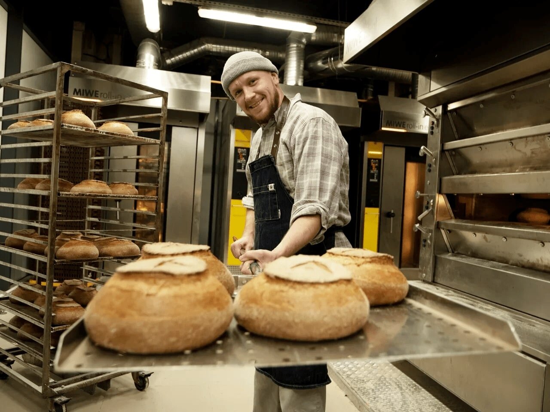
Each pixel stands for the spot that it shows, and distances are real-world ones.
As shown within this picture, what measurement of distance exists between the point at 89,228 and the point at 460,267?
2.69 metres

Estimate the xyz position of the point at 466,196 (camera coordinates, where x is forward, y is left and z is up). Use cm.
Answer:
(230, -112, 6)

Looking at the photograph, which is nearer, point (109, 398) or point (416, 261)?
point (109, 398)

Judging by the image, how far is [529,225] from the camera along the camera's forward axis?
184 centimetres

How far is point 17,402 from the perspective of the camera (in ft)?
7.23

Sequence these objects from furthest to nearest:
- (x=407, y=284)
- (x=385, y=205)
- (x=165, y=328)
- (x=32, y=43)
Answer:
1. (x=385, y=205)
2. (x=32, y=43)
3. (x=407, y=284)
4. (x=165, y=328)

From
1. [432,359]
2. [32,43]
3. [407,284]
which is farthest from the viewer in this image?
[32,43]

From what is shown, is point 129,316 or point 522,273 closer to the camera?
point 129,316

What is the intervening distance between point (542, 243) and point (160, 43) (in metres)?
4.92

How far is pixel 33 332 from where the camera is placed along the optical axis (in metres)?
2.30

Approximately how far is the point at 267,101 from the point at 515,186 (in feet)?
3.80

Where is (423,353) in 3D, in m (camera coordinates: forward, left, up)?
(0.66, -0.25, -0.25)

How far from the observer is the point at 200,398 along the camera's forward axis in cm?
236

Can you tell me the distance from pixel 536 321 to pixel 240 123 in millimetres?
3660

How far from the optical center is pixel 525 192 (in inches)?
66.2

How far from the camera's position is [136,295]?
0.67 meters

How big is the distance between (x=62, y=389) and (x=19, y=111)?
10.3ft

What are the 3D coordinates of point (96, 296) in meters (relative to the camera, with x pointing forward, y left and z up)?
(0.73, 0.33, -0.17)

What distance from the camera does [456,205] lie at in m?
2.34

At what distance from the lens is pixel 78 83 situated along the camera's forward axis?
399 centimetres

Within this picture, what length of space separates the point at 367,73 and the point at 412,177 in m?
1.53

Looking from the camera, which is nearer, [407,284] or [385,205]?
[407,284]

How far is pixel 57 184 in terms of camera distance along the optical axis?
1.92 meters
